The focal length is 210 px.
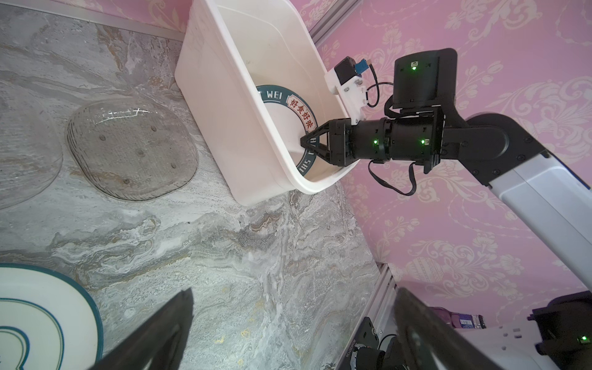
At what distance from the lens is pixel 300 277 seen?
44.3 centimetres

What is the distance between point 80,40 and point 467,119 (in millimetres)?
543

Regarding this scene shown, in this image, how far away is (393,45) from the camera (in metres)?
0.550

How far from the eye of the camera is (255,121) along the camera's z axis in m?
0.274

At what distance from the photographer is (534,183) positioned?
21.7 cm

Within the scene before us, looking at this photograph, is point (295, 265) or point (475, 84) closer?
point (295, 265)

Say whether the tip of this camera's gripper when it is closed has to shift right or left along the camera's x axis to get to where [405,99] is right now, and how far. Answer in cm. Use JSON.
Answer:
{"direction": "right", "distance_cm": 14.5}

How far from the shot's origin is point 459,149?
249 mm

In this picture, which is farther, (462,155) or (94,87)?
(94,87)

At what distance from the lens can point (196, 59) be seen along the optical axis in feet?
1.038

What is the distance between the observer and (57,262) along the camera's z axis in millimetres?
224

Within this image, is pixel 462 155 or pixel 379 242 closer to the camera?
pixel 462 155

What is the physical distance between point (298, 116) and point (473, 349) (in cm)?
38.3

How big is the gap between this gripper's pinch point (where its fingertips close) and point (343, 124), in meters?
0.252

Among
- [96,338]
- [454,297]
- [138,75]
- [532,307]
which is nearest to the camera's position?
[96,338]

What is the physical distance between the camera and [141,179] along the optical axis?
0.301 metres

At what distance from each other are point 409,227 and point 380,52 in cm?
48.7

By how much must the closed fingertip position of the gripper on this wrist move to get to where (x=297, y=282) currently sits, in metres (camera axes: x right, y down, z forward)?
(0.008, 0.146, 0.336)

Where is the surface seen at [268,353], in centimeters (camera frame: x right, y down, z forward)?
(-4.2, 26.8, 34.6)

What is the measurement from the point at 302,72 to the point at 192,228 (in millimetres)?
356

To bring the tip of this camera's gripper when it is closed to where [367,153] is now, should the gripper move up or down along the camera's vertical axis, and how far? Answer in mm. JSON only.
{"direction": "up", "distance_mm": 91}

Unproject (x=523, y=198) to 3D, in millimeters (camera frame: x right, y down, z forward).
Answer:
(250, 17, 225)

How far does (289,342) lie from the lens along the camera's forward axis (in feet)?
1.237

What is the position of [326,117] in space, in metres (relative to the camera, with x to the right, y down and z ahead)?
(0.070, -0.129, 0.444)

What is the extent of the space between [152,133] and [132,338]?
0.338 meters

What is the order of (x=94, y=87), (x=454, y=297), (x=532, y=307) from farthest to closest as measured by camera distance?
(x=454, y=297), (x=532, y=307), (x=94, y=87)

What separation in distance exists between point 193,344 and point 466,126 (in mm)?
436
